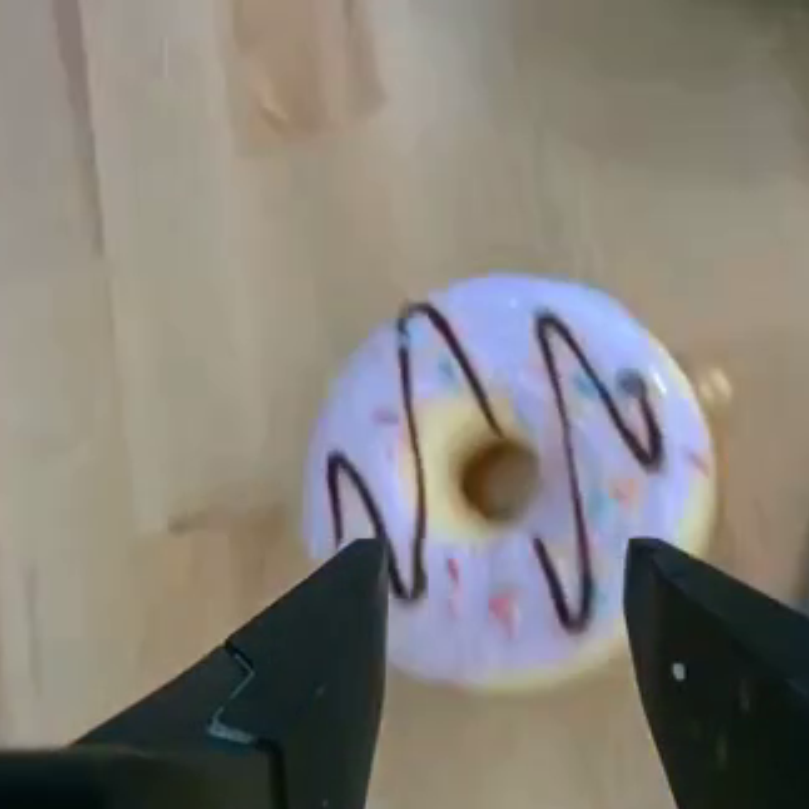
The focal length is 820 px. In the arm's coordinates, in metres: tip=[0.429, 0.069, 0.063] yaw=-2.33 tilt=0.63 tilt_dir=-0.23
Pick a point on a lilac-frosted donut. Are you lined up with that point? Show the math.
Lilac-frosted donut: at (512, 369)
Spot straight below the gripper: (584, 589)
Gap right in the picture ≈ -0.012 m
Gap up in the picture ≈ 0.042 m
Picture right, in the arm's axes = (cos(yaw), sin(yaw)) = (cos(-2.33), sin(-2.33)) = (-0.688, -0.725)
Picture up, in the arm's axes = (-sin(yaw), cos(yaw)) = (0.725, -0.688)
Move = gap right * picture right + gap up * picture up = -0.012 * (-0.688, -0.725) + 0.042 * (0.725, -0.688) = (0.039, -0.020) m
New position = tip + move = (0.429, 0.069) + (0.039, -0.020) = (0.468, 0.049) m
Length of the move = sqrt(0.039^2 + (-0.020)^2) = 0.044 m
Lined up (within 0.02 m)? 0.044 >= 0.02, so no
